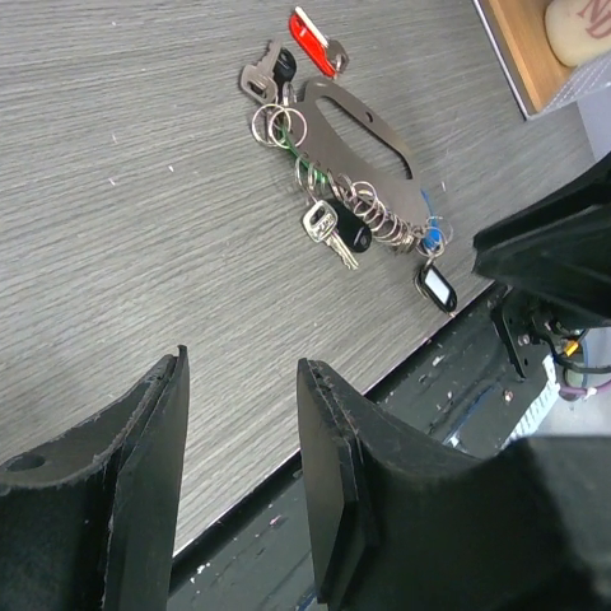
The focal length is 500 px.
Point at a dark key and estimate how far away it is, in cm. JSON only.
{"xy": [353, 229], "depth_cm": 33.5}
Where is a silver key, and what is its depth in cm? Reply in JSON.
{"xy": [320, 222], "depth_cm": 32.1}
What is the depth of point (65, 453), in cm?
7.7
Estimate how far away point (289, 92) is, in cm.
32.0
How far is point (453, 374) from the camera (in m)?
0.384
